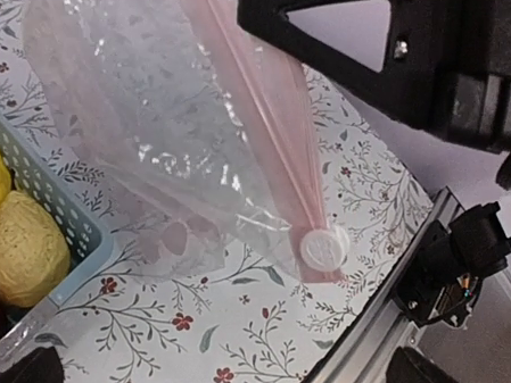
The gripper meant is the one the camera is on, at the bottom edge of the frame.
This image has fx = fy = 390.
So how far away from us is the food @ <25, 254> in this picture? Tell me briefly. Somewhere near 9.4 inches.
Where's the food @ <25, 254> relative to the claw, left or right? Answer in a sentence. It's left for the food @ <25, 254>.
